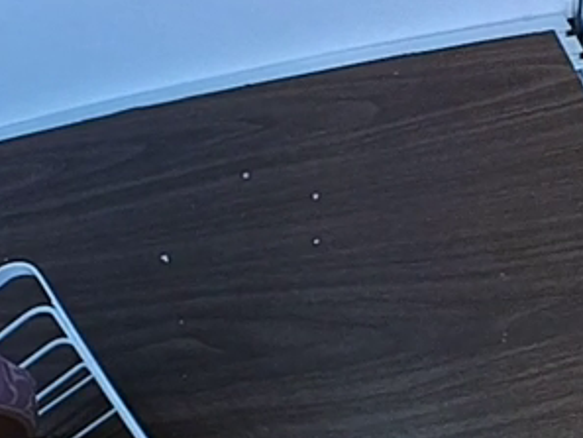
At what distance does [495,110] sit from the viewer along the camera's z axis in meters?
0.48

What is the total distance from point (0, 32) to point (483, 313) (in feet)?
1.46

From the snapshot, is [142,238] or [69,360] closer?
[69,360]

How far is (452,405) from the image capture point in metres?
0.36

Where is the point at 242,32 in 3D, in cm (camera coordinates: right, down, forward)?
(-3.9, -15.6, 54.4)

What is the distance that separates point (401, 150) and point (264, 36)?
16.2cm

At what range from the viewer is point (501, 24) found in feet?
1.75

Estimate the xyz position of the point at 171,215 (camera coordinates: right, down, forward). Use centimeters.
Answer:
(-8.7, -0.3, 48.2)

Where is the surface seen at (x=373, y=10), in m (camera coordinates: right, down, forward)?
(0.072, -0.170, 0.533)

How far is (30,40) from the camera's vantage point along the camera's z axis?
53.0cm

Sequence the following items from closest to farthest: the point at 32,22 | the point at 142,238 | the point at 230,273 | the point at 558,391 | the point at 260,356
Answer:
the point at 558,391, the point at 260,356, the point at 230,273, the point at 142,238, the point at 32,22

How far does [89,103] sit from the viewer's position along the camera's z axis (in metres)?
0.58

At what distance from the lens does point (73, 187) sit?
1.701 ft

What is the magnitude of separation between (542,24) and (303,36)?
8.20 inches

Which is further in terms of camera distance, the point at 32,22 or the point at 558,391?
the point at 32,22

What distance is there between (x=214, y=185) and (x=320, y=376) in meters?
0.17

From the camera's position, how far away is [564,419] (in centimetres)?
34.2

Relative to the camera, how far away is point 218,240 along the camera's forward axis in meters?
0.46

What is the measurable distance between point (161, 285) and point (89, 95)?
231 millimetres

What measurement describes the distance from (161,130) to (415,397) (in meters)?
0.30

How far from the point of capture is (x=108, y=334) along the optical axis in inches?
16.95

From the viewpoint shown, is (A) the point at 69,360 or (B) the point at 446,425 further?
(A) the point at 69,360

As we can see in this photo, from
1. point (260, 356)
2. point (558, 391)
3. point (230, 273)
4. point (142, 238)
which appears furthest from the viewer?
point (142, 238)
